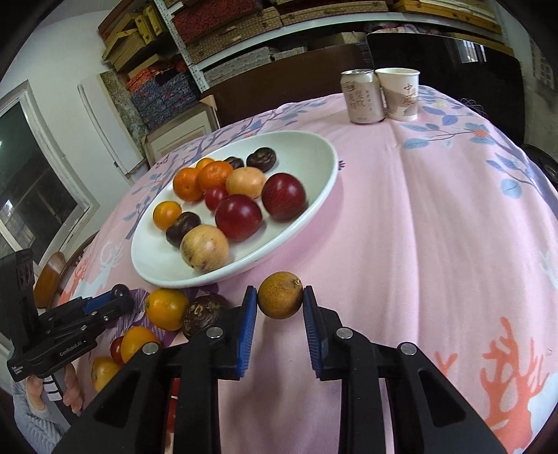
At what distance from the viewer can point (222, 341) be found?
7.1 centimetres

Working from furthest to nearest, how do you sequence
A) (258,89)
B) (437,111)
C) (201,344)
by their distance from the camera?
(258,89) > (437,111) > (201,344)

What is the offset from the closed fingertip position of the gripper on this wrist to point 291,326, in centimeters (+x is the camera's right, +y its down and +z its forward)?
(0.6, 2.0, 0.2)

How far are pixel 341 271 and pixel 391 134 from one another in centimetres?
22.4

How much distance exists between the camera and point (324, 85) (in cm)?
82.7

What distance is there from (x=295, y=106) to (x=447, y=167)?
403mm

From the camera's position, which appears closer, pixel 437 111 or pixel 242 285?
pixel 242 285

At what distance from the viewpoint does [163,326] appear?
0.453ft

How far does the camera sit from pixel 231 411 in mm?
101

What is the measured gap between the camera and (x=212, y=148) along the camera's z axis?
441 mm

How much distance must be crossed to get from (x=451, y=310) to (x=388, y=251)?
0.063m

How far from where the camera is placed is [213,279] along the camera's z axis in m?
0.136

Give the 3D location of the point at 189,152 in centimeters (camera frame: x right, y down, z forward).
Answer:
(-23.4, -22.3, 49.1)

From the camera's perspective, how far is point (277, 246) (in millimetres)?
136

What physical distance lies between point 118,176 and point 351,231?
1.517 meters

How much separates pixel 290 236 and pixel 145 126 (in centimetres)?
170.8

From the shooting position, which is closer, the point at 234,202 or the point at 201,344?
the point at 201,344

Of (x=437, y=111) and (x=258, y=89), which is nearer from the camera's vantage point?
(x=437, y=111)

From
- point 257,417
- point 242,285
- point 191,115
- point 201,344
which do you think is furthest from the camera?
point 191,115

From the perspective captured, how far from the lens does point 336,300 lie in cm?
13.2

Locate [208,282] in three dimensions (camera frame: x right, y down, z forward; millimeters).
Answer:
(-48, 29, 137)

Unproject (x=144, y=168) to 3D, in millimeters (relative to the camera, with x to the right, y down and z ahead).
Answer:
(-991, -508, 1283)

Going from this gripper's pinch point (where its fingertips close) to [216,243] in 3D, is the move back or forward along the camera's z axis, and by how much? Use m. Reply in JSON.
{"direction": "forward", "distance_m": 0.025}

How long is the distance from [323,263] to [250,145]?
22.8 centimetres

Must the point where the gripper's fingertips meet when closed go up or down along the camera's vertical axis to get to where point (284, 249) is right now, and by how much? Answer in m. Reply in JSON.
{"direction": "up", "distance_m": 0.028}

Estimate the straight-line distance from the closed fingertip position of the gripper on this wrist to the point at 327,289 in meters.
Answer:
0.033

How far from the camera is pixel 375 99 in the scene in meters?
0.255
